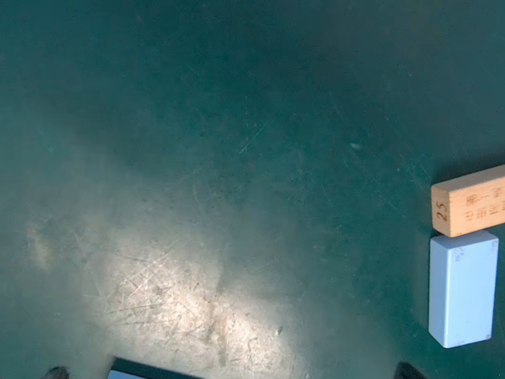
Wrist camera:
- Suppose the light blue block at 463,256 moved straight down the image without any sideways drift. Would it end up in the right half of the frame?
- yes
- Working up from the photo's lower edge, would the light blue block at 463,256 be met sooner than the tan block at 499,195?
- yes
